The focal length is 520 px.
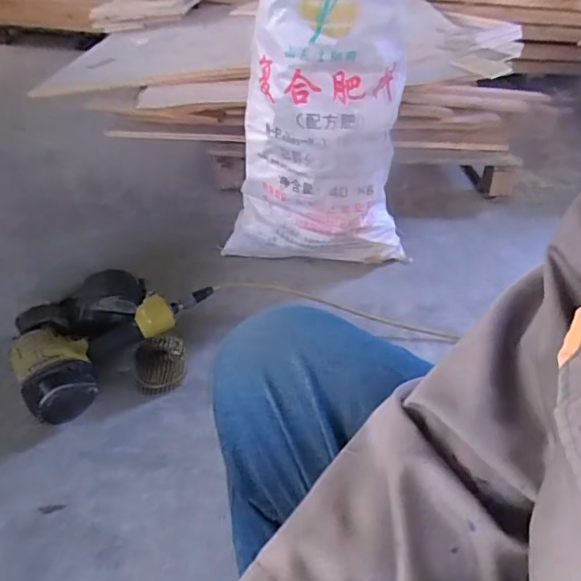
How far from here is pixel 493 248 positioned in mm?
1455

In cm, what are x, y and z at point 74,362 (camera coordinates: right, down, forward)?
(-37.9, 12.4, 96.6)

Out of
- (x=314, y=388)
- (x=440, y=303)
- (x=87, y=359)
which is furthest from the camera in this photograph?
(x=440, y=303)

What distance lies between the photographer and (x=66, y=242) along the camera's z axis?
140.9cm

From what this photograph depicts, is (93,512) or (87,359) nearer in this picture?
(93,512)

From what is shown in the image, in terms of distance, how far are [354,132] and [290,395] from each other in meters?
0.747

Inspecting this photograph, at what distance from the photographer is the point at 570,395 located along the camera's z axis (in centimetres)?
21.5

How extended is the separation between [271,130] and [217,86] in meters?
0.356

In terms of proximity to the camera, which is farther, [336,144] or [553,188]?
[553,188]

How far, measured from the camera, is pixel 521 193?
5.660 ft

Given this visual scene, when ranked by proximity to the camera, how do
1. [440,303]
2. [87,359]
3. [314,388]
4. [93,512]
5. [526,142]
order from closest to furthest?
[314,388], [93,512], [87,359], [440,303], [526,142]

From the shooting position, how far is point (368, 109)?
105.1 cm

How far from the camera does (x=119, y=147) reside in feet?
5.306

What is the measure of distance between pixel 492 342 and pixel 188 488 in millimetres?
701

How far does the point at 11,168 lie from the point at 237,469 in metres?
1.561

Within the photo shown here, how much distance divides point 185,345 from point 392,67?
2.391 ft

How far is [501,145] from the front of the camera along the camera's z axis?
161.6 cm

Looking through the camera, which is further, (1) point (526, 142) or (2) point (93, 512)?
(1) point (526, 142)

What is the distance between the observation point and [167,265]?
54.80 inches

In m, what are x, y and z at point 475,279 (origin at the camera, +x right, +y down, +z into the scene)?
(0.501, -0.031, 1.377)

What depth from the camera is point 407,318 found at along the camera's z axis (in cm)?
130.1

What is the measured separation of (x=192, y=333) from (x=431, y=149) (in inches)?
37.09

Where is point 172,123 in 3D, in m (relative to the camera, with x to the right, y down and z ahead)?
(-0.321, -0.458, 1.435)
